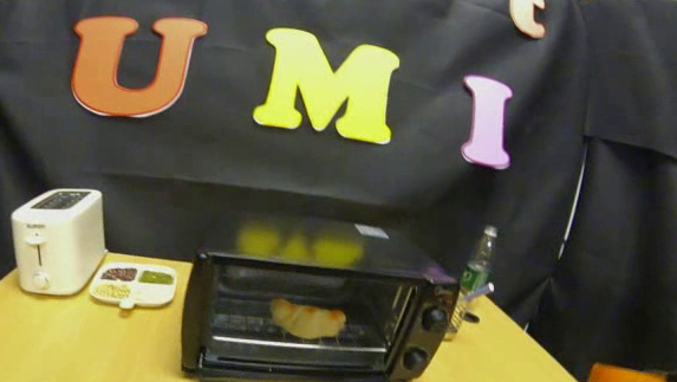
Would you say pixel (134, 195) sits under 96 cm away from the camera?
yes
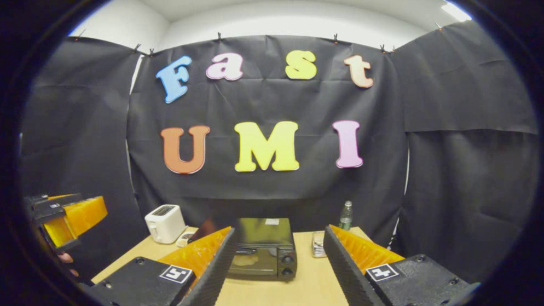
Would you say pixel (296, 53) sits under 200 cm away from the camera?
yes
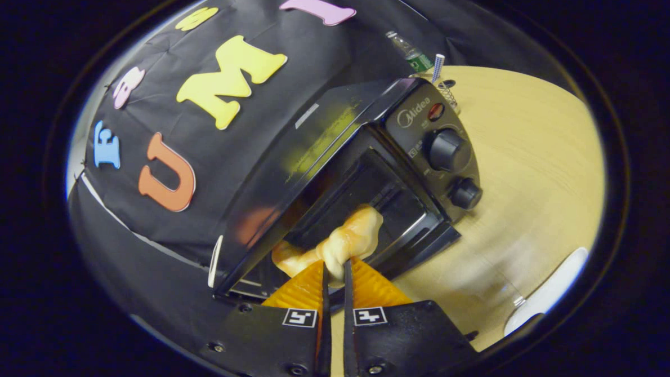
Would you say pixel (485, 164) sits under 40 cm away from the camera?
yes
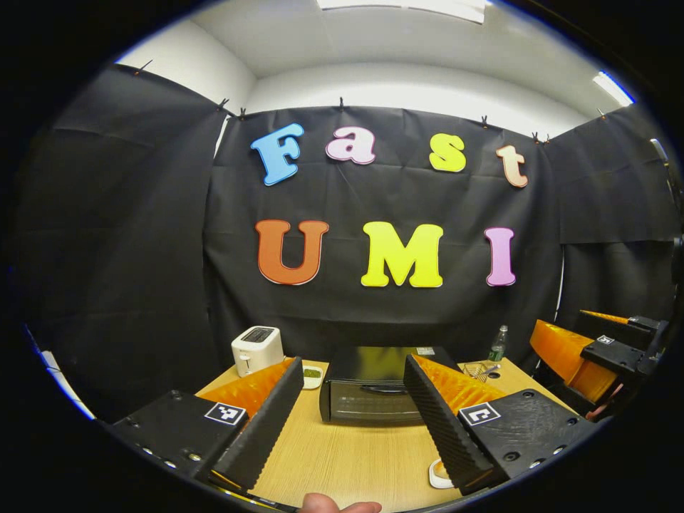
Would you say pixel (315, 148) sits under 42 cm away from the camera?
no
